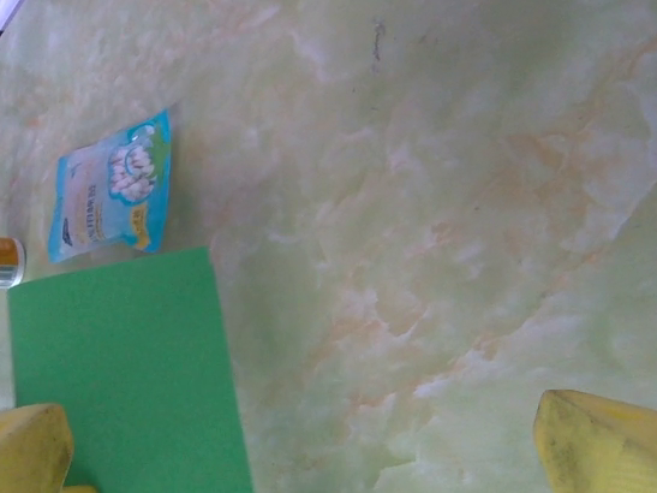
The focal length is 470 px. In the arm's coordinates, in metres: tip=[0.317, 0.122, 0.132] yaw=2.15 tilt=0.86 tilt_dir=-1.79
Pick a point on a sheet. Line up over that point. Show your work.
Sheet: at (126, 393)
Going straight down, the gripper lands at: (491, 355)
Offset right in the image ≈ -0.119 m
Offset up in the image ≈ -0.013 m
Image right, in the arm's axes = (cos(yaw), sin(yaw)) = (cos(2.15), sin(2.15)) = (-0.547, 0.837)
Image up, in the arm's axes = (-sin(yaw), cos(yaw)) = (-0.837, -0.547)
Move = offset right × image right + offset up × image up = -0.119 × (-0.547, 0.837) + (-0.013) × (-0.837, -0.547) = (0.076, -0.092) m
Target = tip + move = (0.317, 0.122) + (0.076, -0.092) = (0.393, 0.030) m
Distance to move = √(0.076² + (-0.092)²) = 0.119 m
Lined up before the move (within 0.02 m)? 0.119 ≥ 0.02, so no
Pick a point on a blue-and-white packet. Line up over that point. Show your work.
Blue-and-white packet: at (111, 188)
Going straight down, the gripper lands at: (491, 355)
Offset right in the image ≈ -0.236 m
Offset up in the image ≈ 0.104 m
Image right, in the arm's axes = (cos(yaw), sin(yaw)) = (cos(2.15), sin(2.15)) = (-0.547, 0.837)
Image up, in the arm's axes = (-sin(yaw), cos(yaw)) = (-0.837, -0.547)
Move = offset right × image right + offset up × image up = -0.236 × (-0.547, 0.837) + 0.104 × (-0.837, -0.547) = (0.042, -0.254) m
Target = tip + move = (0.317, 0.122) + (0.042, -0.254) = (0.359, -0.132) m
Distance to move = √(0.042² + (-0.254)²) = 0.257 m
Lined up before the move (within 0.02 m)? 0.257 ≥ 0.02, so no
